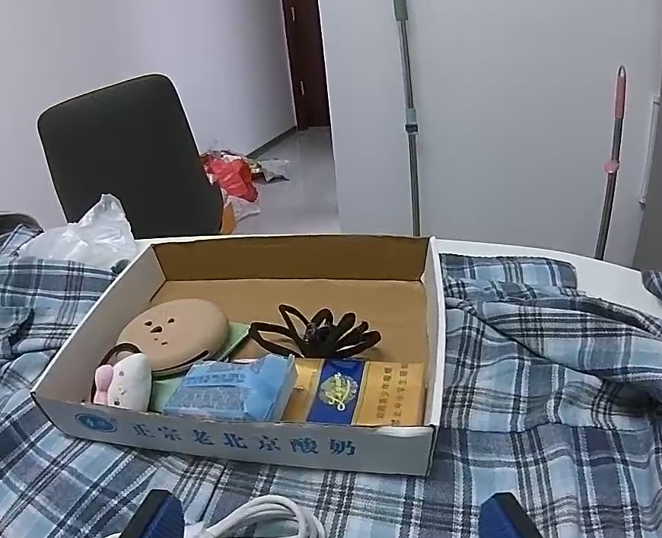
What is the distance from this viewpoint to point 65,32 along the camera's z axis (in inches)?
67.65

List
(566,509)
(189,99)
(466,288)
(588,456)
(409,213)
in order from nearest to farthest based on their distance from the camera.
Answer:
(566,509), (588,456), (466,288), (409,213), (189,99)

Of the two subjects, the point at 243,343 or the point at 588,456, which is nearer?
the point at 588,456

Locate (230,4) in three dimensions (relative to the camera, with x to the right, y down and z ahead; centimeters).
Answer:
(-69.8, -196.1, 296.2)

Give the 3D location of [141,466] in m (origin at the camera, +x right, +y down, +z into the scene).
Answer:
(-0.111, 0.109, 0.237)

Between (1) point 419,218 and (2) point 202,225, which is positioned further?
(1) point 419,218

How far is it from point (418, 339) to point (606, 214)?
2.824 feet

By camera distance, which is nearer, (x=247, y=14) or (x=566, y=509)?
(x=566, y=509)

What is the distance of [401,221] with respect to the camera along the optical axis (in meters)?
1.47

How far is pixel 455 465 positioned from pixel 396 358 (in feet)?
0.29

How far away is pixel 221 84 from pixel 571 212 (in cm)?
253.1

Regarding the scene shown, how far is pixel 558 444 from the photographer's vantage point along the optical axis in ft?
0.72

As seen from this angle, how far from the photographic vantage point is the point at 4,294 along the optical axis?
34.5cm

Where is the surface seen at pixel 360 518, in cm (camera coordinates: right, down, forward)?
(1.5, 11.9, 20.1)

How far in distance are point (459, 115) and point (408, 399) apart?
46.78 inches

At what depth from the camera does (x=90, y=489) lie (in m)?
0.22

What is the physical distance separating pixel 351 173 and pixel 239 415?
129.9 cm

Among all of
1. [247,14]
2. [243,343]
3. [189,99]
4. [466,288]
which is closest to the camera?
[243,343]

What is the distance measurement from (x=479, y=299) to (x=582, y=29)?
1109 mm

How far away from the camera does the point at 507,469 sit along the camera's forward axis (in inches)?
8.60

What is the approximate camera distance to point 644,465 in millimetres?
205

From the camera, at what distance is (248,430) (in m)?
0.21

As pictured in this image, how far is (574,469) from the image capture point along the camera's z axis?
207 mm
